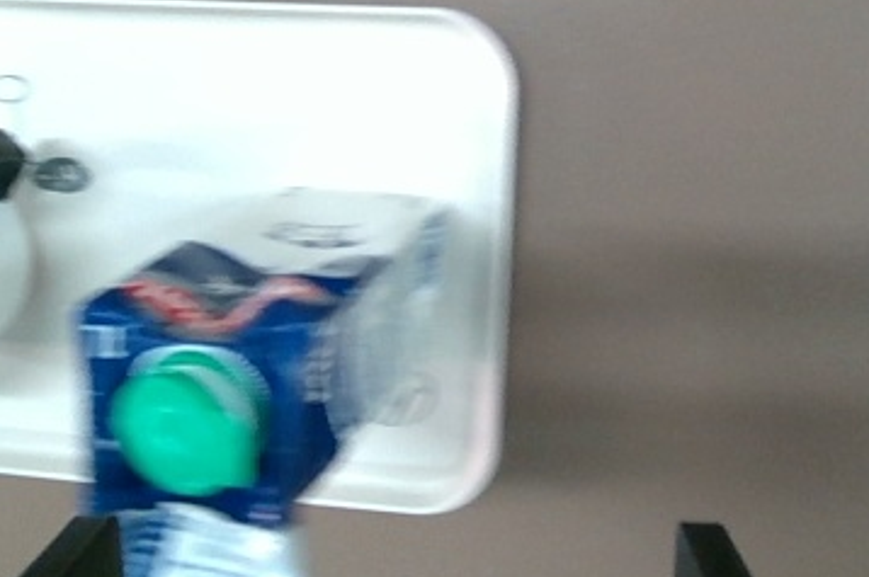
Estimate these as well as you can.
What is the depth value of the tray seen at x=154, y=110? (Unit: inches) I'd estimate 16.2 inches.
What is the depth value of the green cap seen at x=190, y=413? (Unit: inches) I'd estimate 8.5 inches.
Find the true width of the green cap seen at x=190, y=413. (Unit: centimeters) Somewhere near 3.6 centimeters.
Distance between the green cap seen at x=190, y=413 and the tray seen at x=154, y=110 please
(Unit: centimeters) That's roughly 22.9 centimeters.
